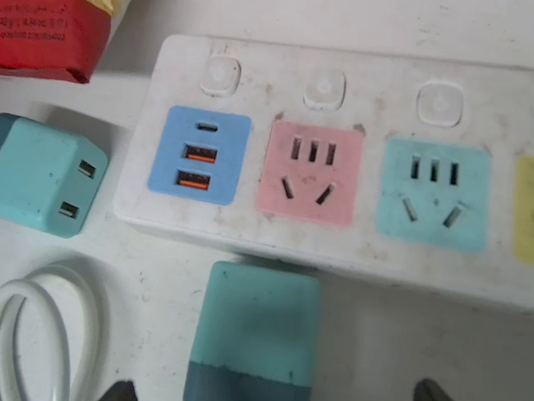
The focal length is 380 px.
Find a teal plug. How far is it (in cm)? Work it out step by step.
Location: (254, 336)
Edge pixels: (189, 358), (312, 382)
Size in pixels = √((312 − 189)² + (382 − 358)²) = 125 px
Actual size ≈ 4.1 cm
Depth = focal length × actual size ÷ size in pixels = 380 × 4.1 ÷ 125 = 12.5 cm
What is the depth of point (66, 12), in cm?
15.0
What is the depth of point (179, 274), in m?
0.162
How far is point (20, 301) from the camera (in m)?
0.165
